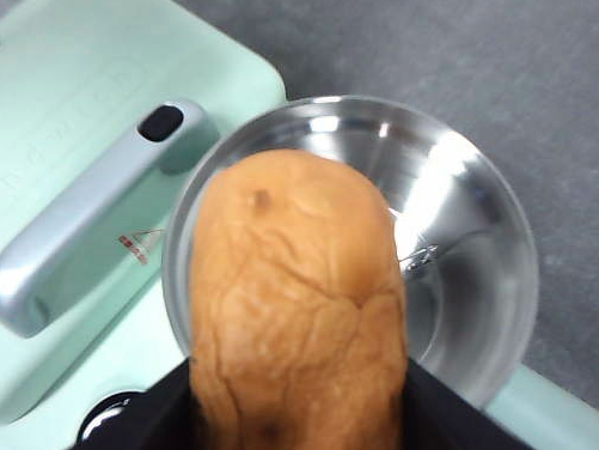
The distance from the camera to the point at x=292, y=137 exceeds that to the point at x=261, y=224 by 14.1 cm.
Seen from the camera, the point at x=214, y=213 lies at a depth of 11.1 cm.
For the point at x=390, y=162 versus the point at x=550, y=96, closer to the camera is the point at x=390, y=162.
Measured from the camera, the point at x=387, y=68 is 43.9 cm away.
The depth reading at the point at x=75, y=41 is 32.8 cm.
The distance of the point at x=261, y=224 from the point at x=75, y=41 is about 28.0 cm.
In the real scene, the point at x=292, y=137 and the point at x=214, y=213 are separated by 14.0 cm, point to point.
